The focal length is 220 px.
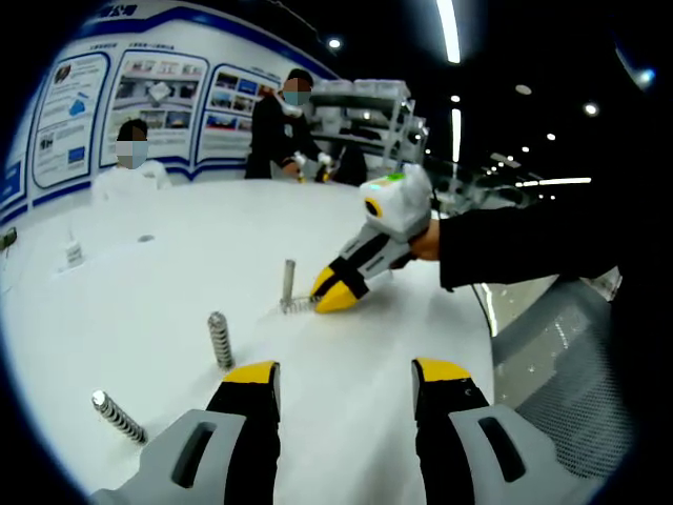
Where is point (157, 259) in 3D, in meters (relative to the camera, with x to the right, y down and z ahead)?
(-0.296, 0.002, 0.268)

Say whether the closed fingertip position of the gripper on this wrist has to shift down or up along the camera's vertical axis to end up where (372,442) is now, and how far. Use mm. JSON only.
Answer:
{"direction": "down", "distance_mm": 81}

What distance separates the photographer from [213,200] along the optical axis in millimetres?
625

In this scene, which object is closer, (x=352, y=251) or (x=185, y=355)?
(x=185, y=355)

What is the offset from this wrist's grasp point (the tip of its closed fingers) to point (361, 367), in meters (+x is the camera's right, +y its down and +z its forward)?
(0.015, 0.047, 0.081)

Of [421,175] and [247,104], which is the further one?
[247,104]

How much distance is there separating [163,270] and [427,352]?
0.37 metres

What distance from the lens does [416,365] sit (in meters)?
0.09

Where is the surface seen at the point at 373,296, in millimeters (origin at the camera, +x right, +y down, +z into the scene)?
(47, 56, 321)

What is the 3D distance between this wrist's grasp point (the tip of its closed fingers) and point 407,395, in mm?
105

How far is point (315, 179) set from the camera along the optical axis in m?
1.49

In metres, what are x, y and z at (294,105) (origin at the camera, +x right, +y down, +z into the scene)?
(-0.331, -1.074, 1.285)

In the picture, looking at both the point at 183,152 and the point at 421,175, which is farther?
the point at 183,152

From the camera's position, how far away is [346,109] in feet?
10.77

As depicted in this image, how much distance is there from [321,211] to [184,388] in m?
0.65

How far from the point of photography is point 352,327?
25.0 centimetres

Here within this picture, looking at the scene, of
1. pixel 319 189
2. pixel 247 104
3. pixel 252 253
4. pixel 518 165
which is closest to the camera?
pixel 252 253

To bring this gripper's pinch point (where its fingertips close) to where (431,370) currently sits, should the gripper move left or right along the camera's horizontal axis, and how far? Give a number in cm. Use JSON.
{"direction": "right", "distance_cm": 3.6}

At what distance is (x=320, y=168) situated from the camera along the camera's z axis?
1466mm

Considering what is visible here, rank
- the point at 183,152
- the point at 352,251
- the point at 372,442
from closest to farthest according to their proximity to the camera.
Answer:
the point at 372,442 < the point at 352,251 < the point at 183,152

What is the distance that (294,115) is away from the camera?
1.30 m

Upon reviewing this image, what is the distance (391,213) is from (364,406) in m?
0.19

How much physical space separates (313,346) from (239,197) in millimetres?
684

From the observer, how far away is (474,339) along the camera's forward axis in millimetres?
260

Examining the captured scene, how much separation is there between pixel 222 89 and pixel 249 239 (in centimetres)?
217.1

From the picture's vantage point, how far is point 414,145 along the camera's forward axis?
9.737 feet

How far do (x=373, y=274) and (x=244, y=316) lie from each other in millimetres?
152
